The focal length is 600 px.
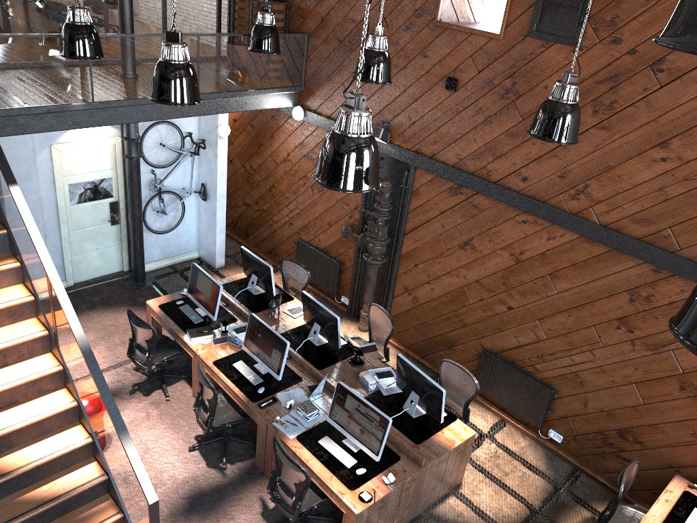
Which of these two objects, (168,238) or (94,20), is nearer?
(94,20)

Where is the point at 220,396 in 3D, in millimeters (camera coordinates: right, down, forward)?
(-1447, 1524, 6808)

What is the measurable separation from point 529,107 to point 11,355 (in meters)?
5.60

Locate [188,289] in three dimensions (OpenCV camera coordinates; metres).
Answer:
(-2.10, 0.37, 7.91)

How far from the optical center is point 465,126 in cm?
713

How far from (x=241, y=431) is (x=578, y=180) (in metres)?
4.66

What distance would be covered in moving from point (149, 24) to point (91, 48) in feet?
9.84

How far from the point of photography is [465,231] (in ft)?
24.7

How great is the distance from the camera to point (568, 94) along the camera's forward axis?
16.8 ft

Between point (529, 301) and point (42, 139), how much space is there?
6692 millimetres

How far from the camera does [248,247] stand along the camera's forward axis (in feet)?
36.2

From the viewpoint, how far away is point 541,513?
6503 millimetres

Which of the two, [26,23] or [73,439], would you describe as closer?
[73,439]

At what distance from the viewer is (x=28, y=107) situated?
6434mm

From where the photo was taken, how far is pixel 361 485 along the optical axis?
560cm

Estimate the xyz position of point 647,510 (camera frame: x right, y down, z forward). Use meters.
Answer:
(3.29, 2.73, 6.63)

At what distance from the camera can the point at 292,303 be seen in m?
8.25

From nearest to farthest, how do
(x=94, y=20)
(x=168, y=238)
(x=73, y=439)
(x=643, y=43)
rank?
(x=73, y=439) → (x=643, y=43) → (x=94, y=20) → (x=168, y=238)

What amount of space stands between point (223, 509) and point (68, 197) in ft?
16.9

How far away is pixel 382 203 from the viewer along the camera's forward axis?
8216mm

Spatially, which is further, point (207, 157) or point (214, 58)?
point (207, 157)

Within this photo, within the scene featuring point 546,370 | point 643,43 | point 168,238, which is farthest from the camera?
point 168,238

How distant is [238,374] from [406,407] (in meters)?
1.90
